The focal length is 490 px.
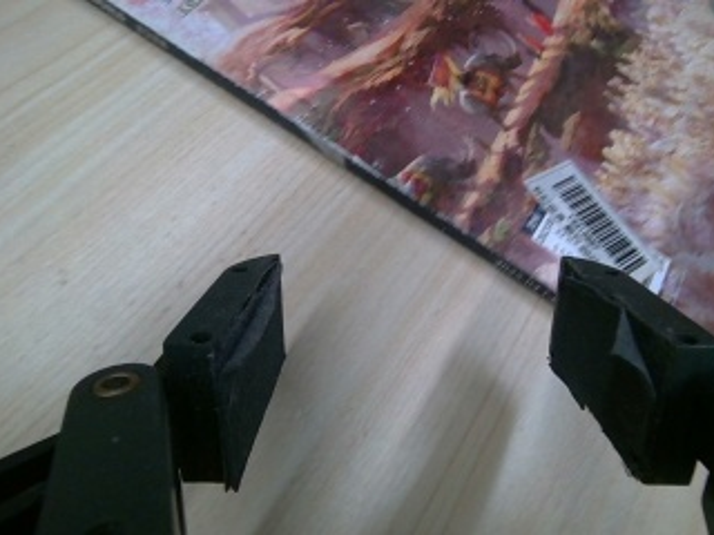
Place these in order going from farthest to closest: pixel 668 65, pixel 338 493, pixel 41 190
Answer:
pixel 668 65 > pixel 41 190 > pixel 338 493

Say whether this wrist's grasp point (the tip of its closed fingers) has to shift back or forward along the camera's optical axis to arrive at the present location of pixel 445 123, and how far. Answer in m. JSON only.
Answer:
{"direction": "forward", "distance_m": 0.035}

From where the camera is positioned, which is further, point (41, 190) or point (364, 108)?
point (364, 108)

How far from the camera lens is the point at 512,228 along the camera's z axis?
0.134 meters

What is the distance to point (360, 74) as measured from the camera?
0.498ft

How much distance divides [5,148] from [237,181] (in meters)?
0.059

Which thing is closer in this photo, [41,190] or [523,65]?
[41,190]

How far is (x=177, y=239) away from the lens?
124 millimetres

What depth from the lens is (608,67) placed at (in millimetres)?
168

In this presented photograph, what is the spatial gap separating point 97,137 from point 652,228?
6.38 inches

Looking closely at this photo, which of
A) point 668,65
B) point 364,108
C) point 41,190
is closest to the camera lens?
point 41,190

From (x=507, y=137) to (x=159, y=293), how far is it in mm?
110

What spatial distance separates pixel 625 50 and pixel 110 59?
0.176 meters

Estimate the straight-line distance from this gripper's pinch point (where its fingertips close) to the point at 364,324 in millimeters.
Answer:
16

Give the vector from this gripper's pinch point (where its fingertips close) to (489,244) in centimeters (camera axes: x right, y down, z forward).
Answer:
(2.1, -1.4, 1.8)

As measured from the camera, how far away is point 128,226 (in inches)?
4.86

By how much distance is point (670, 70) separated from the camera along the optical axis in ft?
0.572

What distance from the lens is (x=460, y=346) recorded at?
120 mm

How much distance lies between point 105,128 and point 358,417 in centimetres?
10.3

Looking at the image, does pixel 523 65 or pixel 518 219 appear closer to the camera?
pixel 518 219

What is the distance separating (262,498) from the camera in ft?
0.328

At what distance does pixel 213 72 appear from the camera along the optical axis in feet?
0.481

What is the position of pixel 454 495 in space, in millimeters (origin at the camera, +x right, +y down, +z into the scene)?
(21, 50, 104)

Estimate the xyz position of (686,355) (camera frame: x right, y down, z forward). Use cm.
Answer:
(4.1, 1.1, 5.9)

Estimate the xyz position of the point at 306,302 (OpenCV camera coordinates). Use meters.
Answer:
(-0.012, 0.009, 0.120)

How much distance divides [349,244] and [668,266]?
9.3 centimetres

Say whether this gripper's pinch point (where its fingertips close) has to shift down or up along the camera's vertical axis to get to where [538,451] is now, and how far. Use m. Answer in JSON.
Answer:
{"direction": "down", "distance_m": 0.036}
